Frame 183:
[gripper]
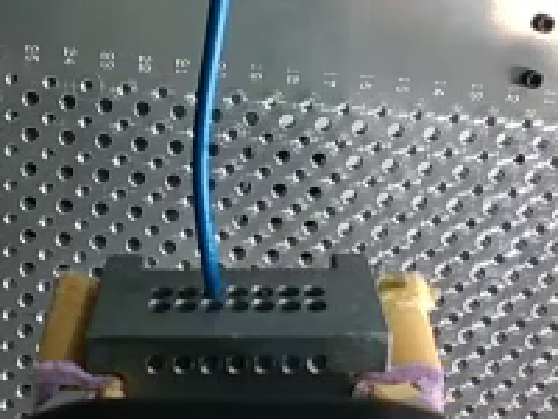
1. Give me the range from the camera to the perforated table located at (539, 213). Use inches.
19.2 in
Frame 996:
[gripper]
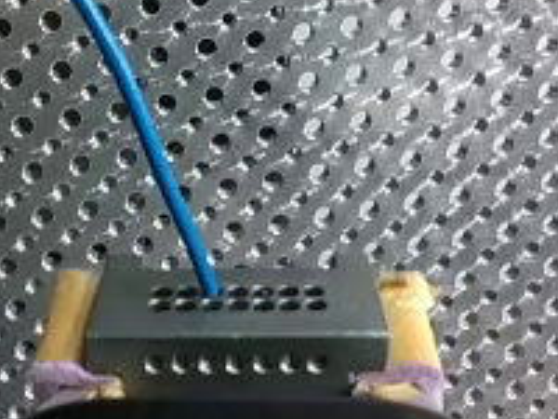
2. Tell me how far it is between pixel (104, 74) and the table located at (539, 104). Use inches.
7.2 in
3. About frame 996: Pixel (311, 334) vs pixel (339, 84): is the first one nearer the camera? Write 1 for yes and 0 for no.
1
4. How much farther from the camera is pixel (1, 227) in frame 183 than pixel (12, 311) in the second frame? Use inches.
3.9 in
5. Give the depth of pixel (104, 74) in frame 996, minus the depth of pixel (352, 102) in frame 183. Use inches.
-4.8 in
